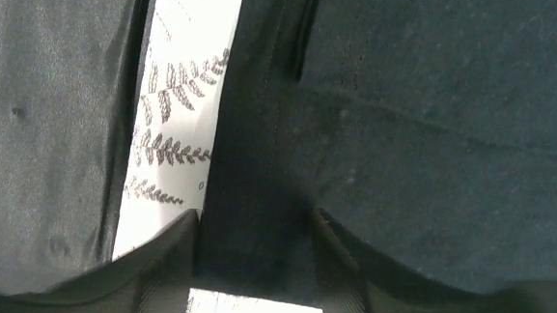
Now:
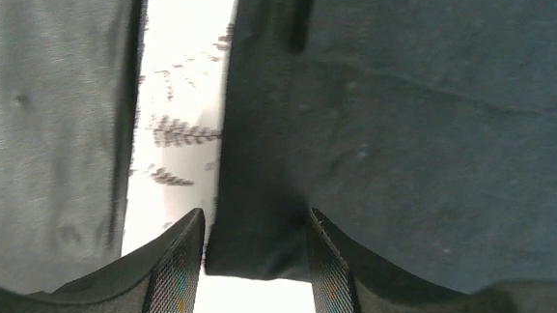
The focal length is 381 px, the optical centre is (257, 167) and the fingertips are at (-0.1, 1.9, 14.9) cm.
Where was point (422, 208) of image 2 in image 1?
[406, 234]
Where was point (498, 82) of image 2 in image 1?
[483, 117]
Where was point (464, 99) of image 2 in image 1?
[450, 132]
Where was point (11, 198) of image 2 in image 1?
[1, 208]
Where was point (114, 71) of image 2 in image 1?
[111, 89]
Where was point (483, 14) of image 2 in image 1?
[470, 52]
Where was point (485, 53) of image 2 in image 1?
[471, 89]
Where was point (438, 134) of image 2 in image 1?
[424, 164]
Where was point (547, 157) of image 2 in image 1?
[528, 190]
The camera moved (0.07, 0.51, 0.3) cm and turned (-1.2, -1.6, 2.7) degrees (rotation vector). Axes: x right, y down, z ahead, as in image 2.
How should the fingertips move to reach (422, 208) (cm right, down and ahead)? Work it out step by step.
In image 1: (406, 234)
Lens distortion: small
Corrected for the turn = (406, 234) rotated by (1.2, 1.6, -2.7) degrees = (421, 219)
Shift in y = 219 − 208 = 11 px
Pixels from centre = 219 − 167 = 52 px
Depth = (focal length × move down − pixels from centre × move ahead) ÷ shift = (381 × 0.51 − 52 × 0.3) ÷ 11 = (194.31 − 15.6) ÷ 11 = 178.71 ÷ 11 = 16.2 cm
Right of the camera = (x − centre x) × depth ÷ focal length = (422 − 257) × 16.2 ÷ 381 = 7.0 cm
Down from the camera = (y − centre y) × depth ÷ focal length = (208 − 167) × 16.2 ÷ 381 = 1.7 cm
Offset = (right, down, depth) − fingertips = (7.0, 1.7, 16.2) − (-0.1, 1.9, 14.9) = (7.1, -0.2, 1.3) cm
Between the fingers? no
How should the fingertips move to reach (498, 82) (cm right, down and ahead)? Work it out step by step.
In image 1: (483, 117)
Lens distortion: small
Corrected for the turn = (483, 117) rotated by (1.2, 1.6, -2.7) degrees = (496, 97)
Shift in y = 97 − 82 = 15 px
Pixels from centre = 97 − 167 = -70 px
Depth = (focal length × move down − pixels from centre × move ahead) ÷ shift = (381 × 0.51 − (-70) × 0.3) ÷ 15 = (194.31 − (-21)) ÷ 15 = 215.31 ÷ 15 = 14.4 cm
Right of the camera ≈ 9.3 cm
Down from the camera ≈ -3.2 cm
Offset = (right, down, depth) − fingertips = (9.3, -3.2, 14.4) − (-0.1, 1.9, 14.9) = (9.4, -5.1, -0.5) cm
Between the fingers? no
